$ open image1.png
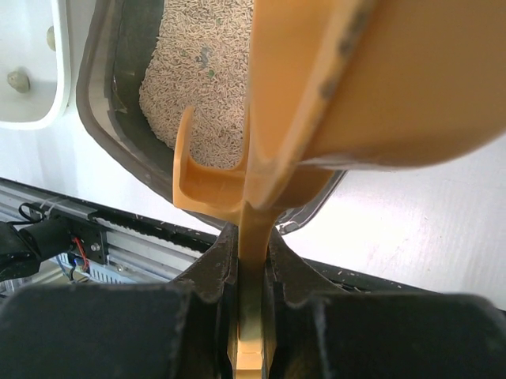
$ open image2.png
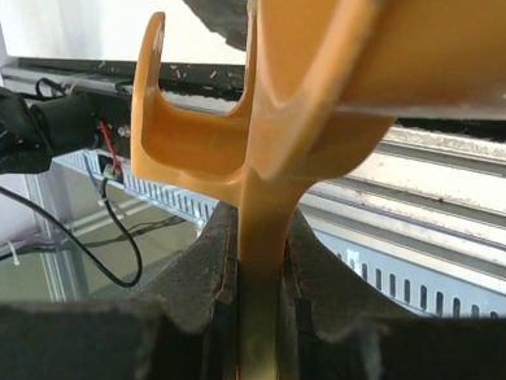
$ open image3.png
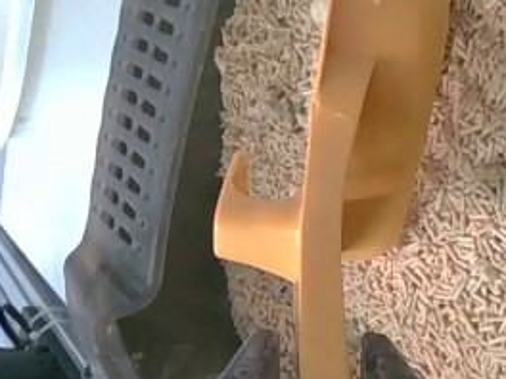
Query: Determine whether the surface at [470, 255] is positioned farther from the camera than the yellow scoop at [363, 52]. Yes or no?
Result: yes
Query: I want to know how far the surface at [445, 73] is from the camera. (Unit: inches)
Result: 8.7
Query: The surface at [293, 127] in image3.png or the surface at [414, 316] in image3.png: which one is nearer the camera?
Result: surface at [414, 316] in image3.png
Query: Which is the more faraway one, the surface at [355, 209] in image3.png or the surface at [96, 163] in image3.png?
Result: surface at [96, 163] in image3.png
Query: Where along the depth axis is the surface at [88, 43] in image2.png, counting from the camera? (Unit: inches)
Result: 21.9
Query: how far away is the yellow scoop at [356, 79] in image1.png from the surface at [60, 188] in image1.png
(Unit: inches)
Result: 23.0
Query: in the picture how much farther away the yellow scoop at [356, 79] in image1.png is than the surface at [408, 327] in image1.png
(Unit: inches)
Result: 1.2
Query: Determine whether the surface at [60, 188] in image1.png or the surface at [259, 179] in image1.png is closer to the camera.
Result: surface at [259, 179] in image1.png
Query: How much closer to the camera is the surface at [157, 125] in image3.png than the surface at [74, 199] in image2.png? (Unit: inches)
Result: 23.1
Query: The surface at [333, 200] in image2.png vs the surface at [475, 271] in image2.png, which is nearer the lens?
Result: surface at [475, 271] in image2.png
